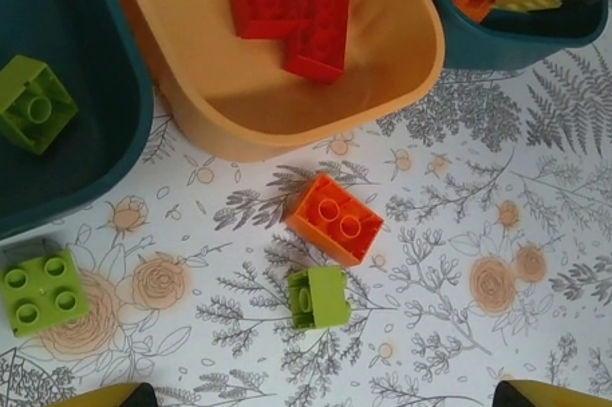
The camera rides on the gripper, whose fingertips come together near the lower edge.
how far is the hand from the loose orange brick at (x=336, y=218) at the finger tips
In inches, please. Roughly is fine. 8 in
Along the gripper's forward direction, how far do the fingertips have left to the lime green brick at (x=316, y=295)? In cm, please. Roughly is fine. 16 cm
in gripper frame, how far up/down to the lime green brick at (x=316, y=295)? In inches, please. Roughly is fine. down: 3 in
